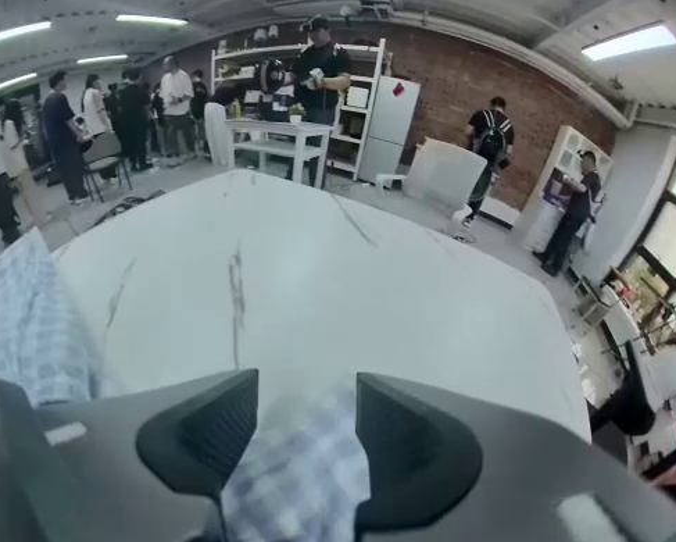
Query: which of the table at pixel (x=276, y=128) and the spot at pixel (x=344, y=345) does the camera see from farther away
Result: table at pixel (x=276, y=128)
Query: From where this photo was taken, how far away is the spot at pixel (x=358, y=198)? Report lengths in centimetres. Roughly is fine.
Result: 252
Query: Depth-wise, which is further back, the spot at pixel (x=386, y=342) or the spot at pixel (x=206, y=200)?
Result: spot at pixel (x=206, y=200)
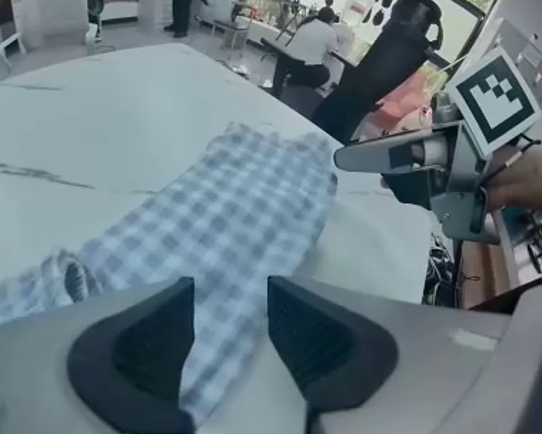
Query: which of the cloth at pixel (x=223, y=215) and the spot at pixel (x=160, y=25) does the camera see from farther away
Result: spot at pixel (x=160, y=25)
Query: From where this photo was taken, how far away is the spot at pixel (x=219, y=145)? Report lengths in centimetres. Roughly is fine.
Result: 26
Query: Depth-wise, which is further back, the spot at pixel (x=243, y=255) or the spot at pixel (x=329, y=122)?
Result: spot at pixel (x=329, y=122)
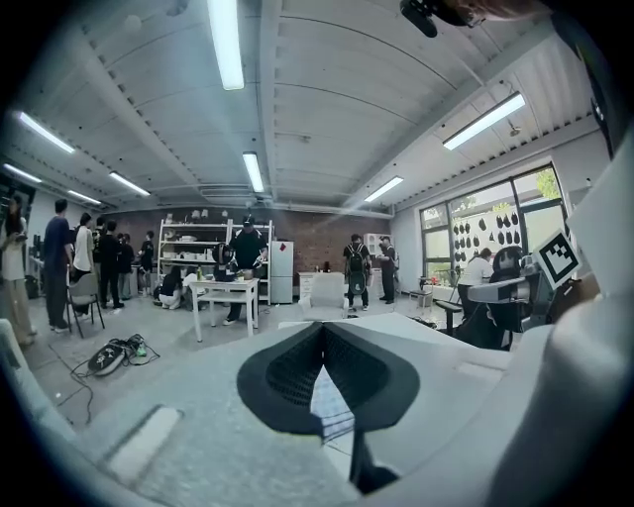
Query: which of the brick back wall at pixel (x=317, y=238) and the fridge at pixel (x=281, y=272) does the camera see from farther away
Result: brick back wall
Query: From where this photo was taken, how far away is the spot at pixel (x=456, y=265)? Report lengths in centimetres. Roughly is fine.
Result: 287
Query: Depth-wise, which is further back, the spot at pixel (x=276, y=235) or the spot at pixel (x=339, y=165)?
Result: spot at pixel (x=276, y=235)
